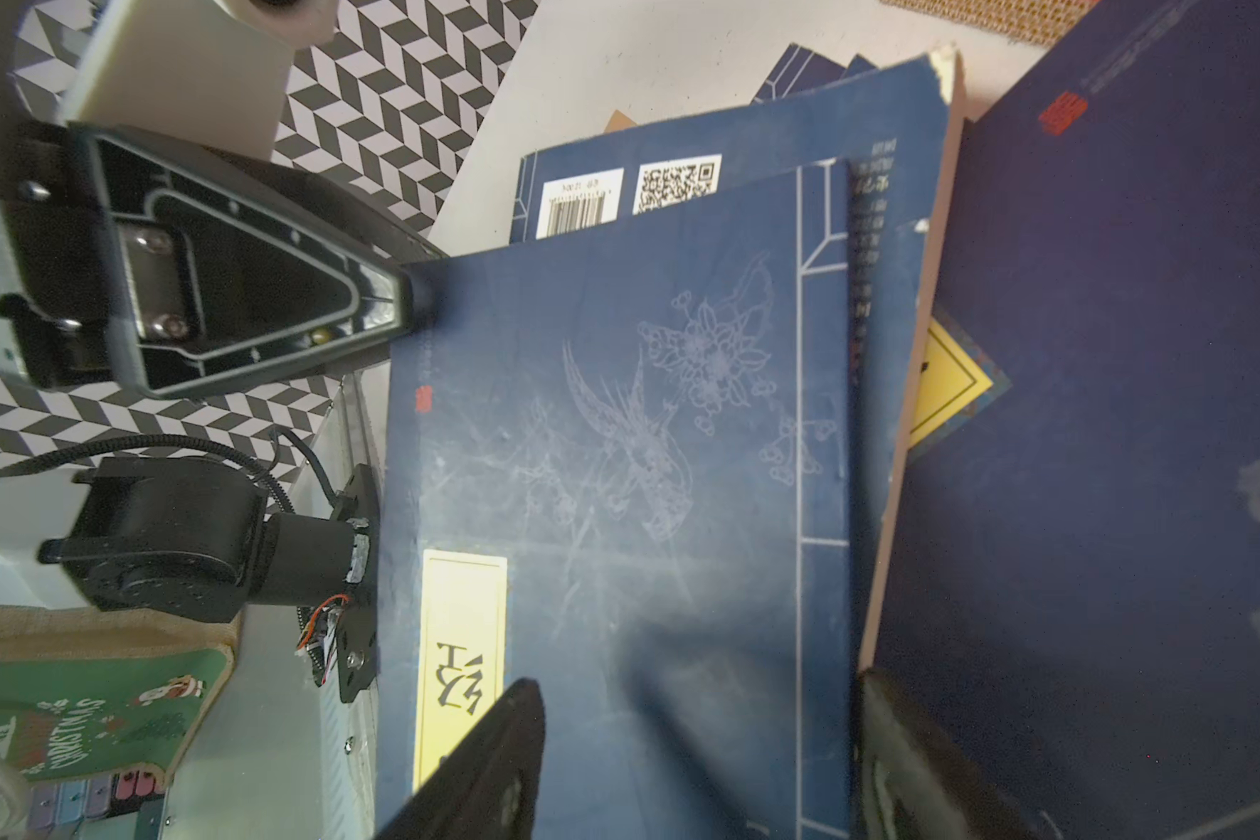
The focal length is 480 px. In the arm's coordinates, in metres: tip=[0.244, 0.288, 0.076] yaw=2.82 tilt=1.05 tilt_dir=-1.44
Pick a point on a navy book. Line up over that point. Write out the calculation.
Navy book: at (1099, 634)
Going straight down, the gripper lands at: (681, 695)
Offset right in the picture ≈ 0.072 m
Offset up in the picture ≈ 0.011 m
Picture right, in the arm's axes = (cos(yaw), sin(yaw)) = (cos(2.82), sin(2.82)) = (-0.949, 0.316)
Picture up, in the arm's axes = (-sin(yaw), cos(yaw)) = (-0.316, -0.949)
Move = offset right * picture right + offset up * picture up = 0.072 * (-0.949, 0.316) + 0.011 * (-0.316, -0.949) = (-0.072, 0.012) m
Goal = tip + move = (0.244, 0.288) + (-0.072, 0.012) = (0.172, 0.300) m
Distance to move = sqrt((-0.072)^2 + 0.012^2) = 0.073 m
Lined up already (within 0.02 m)? 0.073 >= 0.02, so no
